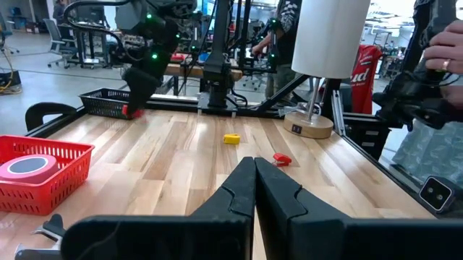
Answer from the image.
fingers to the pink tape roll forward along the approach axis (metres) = 0.179
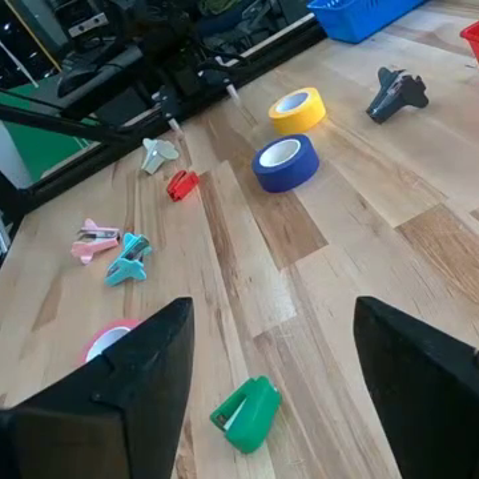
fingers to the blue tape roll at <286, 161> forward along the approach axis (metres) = 0.302
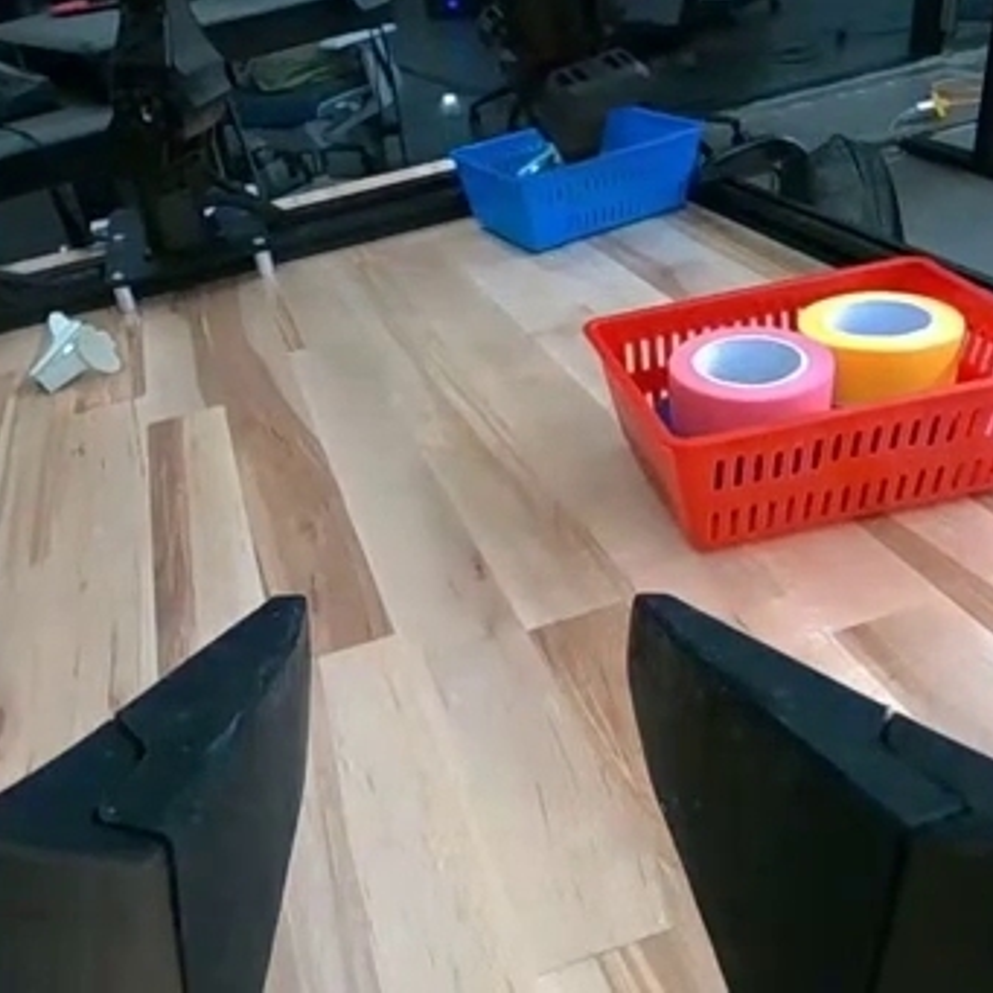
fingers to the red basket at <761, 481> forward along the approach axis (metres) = 0.220
